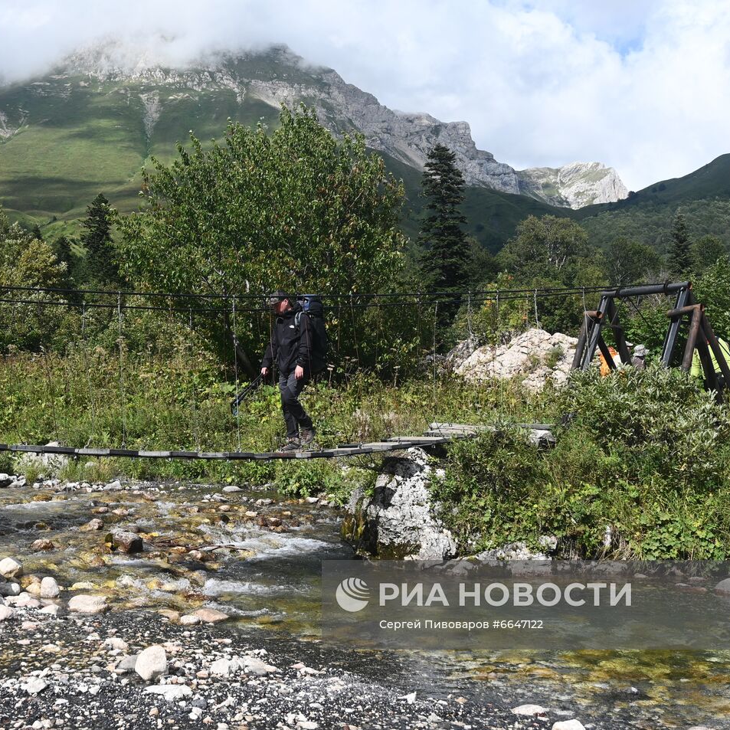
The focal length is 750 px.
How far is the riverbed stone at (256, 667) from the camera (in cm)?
605.5
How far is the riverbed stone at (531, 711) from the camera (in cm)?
534.0
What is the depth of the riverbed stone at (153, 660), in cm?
579.3
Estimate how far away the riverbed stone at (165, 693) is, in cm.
551.2
